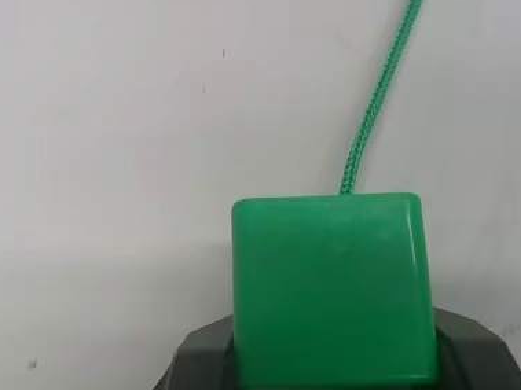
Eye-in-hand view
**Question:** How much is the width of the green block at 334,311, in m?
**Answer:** Approx. 0.028m.

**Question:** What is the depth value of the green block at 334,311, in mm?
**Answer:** Approx. 76mm.

